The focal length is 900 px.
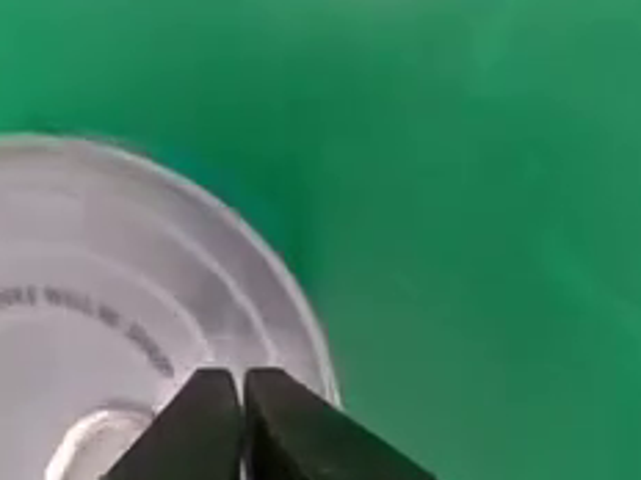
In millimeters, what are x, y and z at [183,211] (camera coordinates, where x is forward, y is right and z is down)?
(133, -21, -4)

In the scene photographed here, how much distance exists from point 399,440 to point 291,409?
0.245 feet

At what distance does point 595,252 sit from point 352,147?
0.04m

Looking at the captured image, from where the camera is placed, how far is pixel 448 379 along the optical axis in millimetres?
160

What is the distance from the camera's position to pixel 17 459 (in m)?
0.14

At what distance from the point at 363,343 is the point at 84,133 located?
5.9 centimetres

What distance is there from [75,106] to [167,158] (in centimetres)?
1.7

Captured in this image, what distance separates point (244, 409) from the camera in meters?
0.09

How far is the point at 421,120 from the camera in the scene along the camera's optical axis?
0.489 feet

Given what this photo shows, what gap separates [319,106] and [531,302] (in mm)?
49

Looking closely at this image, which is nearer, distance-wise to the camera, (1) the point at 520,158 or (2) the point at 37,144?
(2) the point at 37,144

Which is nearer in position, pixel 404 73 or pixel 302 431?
pixel 302 431

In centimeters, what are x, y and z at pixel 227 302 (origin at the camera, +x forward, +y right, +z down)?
(13.5, -1.4, 0.9)

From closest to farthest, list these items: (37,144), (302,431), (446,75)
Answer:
(302,431) → (37,144) → (446,75)

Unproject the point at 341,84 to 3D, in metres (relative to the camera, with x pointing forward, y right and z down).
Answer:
(0.146, 0.003, -0.025)

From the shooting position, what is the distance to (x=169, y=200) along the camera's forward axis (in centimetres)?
13.3

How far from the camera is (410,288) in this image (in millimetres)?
156

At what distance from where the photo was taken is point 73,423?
0.14m

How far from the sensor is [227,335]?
0.446 feet

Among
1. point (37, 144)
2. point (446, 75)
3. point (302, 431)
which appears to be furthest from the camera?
point (446, 75)

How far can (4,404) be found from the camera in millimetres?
137

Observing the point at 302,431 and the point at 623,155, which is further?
the point at 623,155
